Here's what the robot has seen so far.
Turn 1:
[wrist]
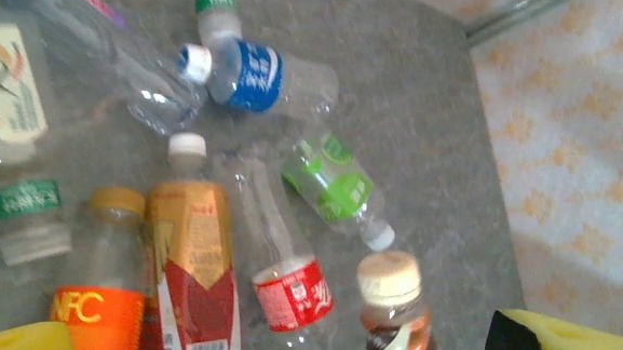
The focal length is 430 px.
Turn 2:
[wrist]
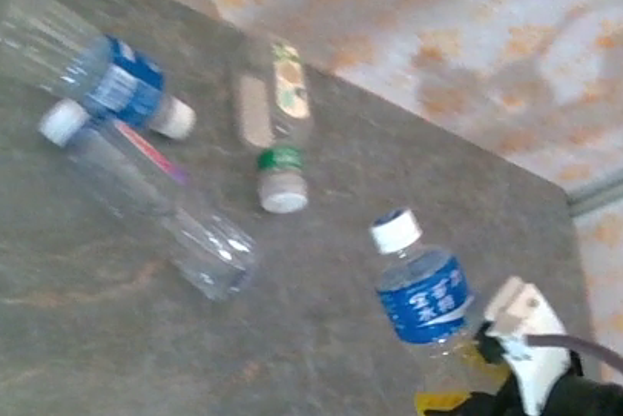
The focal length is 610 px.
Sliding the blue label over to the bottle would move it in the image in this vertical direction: down.
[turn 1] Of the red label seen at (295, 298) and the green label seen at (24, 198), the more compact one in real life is the green label.
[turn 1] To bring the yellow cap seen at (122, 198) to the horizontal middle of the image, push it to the right.
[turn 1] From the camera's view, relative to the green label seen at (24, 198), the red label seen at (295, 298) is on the right.
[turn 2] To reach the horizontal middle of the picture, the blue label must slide right.
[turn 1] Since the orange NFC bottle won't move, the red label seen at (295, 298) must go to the left in the image to meet it.
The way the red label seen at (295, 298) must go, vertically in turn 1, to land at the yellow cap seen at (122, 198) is up.
